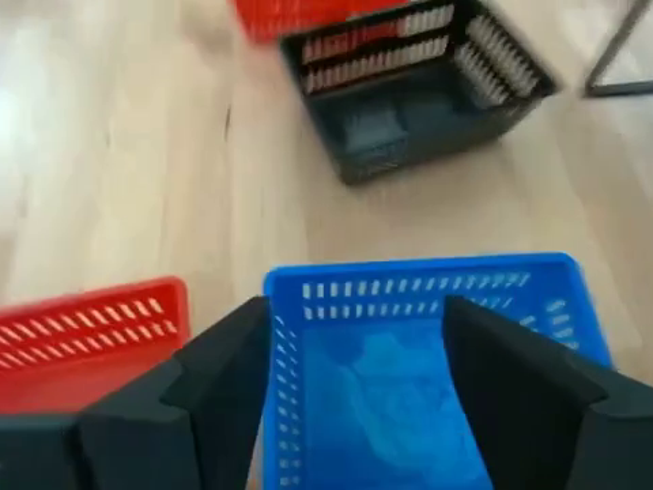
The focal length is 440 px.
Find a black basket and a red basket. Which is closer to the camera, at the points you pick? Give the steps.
Black basket: pixel (419, 79), depth ≈ 33.6 cm
Red basket: pixel (34, 358), depth ≈ 23.8 cm
Comparison: 23.8 < 33.6
Answer: red basket
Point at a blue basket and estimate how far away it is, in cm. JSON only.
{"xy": [365, 419], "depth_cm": 23.4}
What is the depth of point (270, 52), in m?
0.36
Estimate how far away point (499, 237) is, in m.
0.28
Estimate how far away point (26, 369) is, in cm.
24.4
